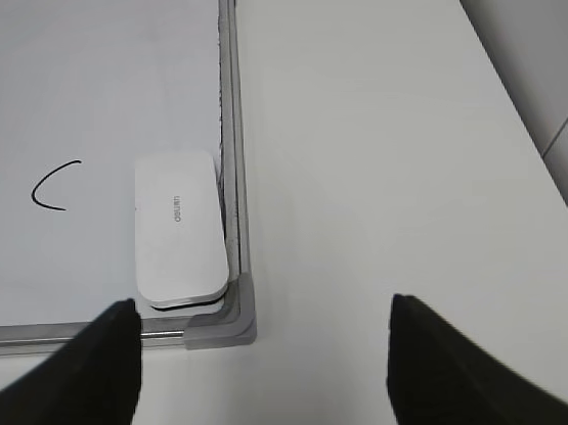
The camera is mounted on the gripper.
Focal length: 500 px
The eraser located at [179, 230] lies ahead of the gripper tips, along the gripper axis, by nine inches.
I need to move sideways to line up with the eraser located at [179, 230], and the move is two inches to the left.
